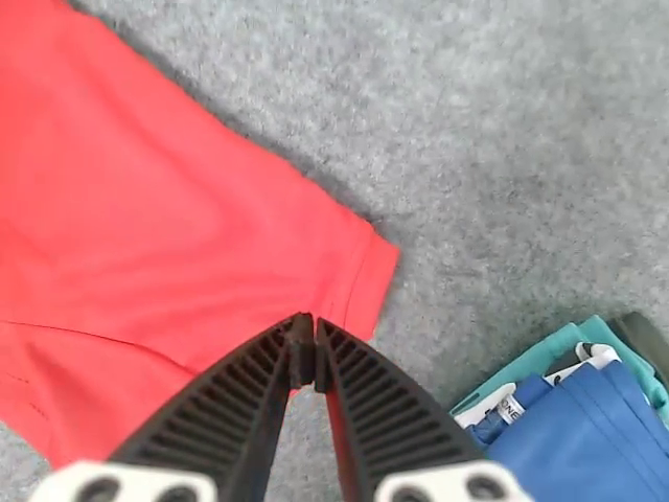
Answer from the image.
**Give me the depth of the blue shirt at [584, 429].**
215 mm

**Tell me the distance between the camera and the red shirt at [136, 210].**
238 mm

**How far is the red shirt at [136, 210] from pixel [315, 108]?**
104 mm

**How far into the scene is pixel [236, 240], counting from the camera?**
246 mm

**Distance from pixel [236, 240] to the blue shirt at [584, 429]?**
190 mm

